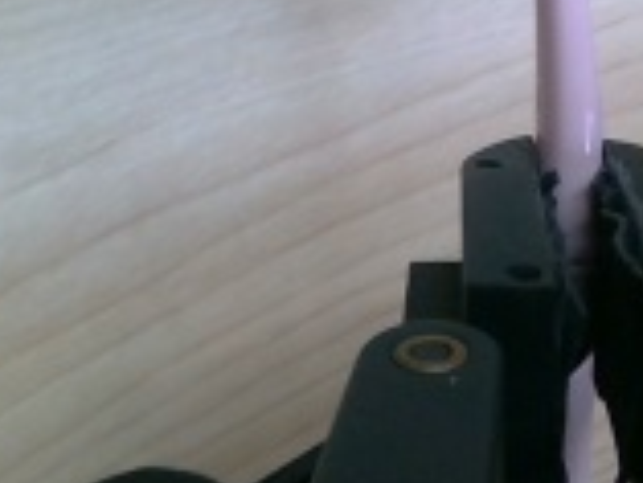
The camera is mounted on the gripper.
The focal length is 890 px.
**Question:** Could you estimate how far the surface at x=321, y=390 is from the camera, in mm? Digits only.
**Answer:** 162

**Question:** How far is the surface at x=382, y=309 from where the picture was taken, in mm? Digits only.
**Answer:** 164

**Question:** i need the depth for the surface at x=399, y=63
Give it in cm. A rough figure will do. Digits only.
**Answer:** 17

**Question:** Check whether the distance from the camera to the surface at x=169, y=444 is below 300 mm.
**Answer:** yes

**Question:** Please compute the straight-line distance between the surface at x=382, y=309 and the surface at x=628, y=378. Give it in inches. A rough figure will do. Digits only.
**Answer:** 3

